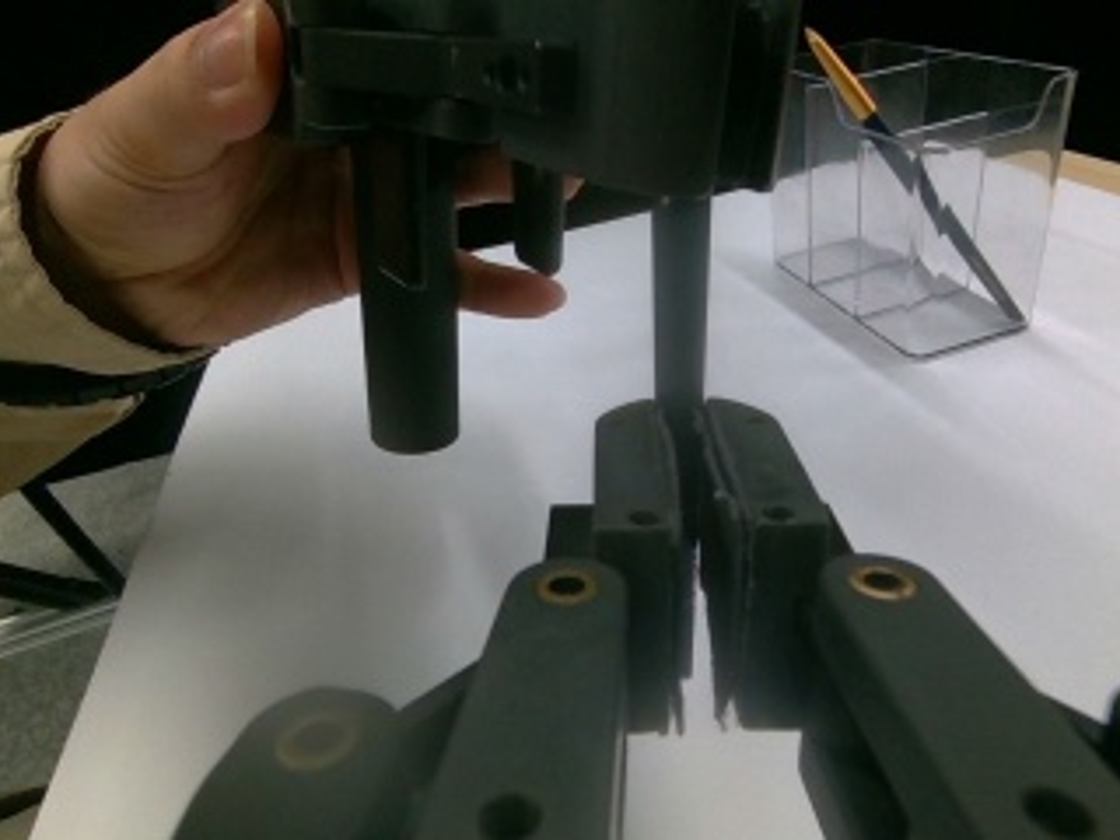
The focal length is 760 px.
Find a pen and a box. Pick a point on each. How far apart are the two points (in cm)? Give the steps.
Pen: at (859, 103), depth ≈ 28.5 cm
Box: at (911, 201), depth ≈ 27.8 cm
Offset across the image ≈ 4.3 cm
Depth offset = 28.5 − 27.8 = 0.7 cm
Straight-line distance = √(offset across the image² + depth offset²) = √(4.3² + 0.7²) = 4.4 cm
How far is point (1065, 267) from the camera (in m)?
0.351
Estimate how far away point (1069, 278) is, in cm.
34.2
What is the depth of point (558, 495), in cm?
26.9
